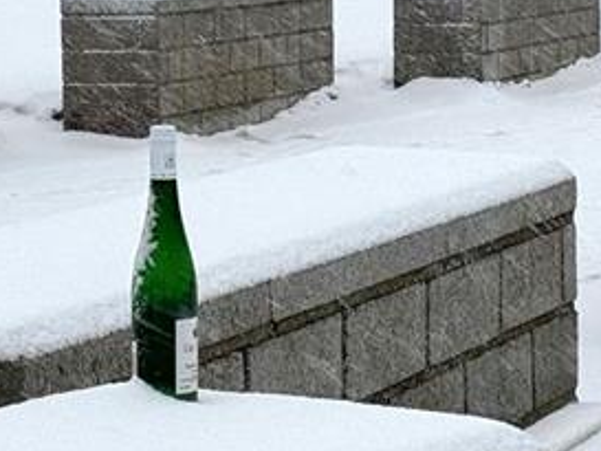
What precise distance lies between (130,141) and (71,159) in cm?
71

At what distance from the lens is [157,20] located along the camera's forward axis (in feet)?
57.6

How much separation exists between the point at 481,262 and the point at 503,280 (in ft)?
0.59

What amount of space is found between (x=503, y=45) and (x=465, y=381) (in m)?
15.2

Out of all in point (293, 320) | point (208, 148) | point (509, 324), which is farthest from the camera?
point (208, 148)

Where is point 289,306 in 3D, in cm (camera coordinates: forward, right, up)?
(560, -2, -17)

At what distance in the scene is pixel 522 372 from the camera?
6.81 m

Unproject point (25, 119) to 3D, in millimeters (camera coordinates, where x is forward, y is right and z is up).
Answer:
(18072, -1901, 730)

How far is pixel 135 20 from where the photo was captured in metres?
17.6

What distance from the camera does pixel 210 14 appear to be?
59.6 feet

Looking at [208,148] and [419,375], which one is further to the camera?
[208,148]

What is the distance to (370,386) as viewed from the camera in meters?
5.94

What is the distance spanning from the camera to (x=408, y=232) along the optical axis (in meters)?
6.07

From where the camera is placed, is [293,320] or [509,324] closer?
[293,320]

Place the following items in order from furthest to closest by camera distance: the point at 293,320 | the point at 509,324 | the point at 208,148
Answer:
1. the point at 208,148
2. the point at 509,324
3. the point at 293,320

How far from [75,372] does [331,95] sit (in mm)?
15545

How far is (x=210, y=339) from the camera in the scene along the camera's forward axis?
527 centimetres

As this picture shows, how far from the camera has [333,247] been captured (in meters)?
5.78

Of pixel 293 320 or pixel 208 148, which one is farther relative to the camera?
pixel 208 148

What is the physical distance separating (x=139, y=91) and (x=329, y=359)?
11984 mm

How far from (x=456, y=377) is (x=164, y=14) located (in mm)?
11429

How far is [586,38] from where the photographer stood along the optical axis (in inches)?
931

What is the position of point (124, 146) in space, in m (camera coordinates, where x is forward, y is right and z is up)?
(17.60, -1.19, 0.53)
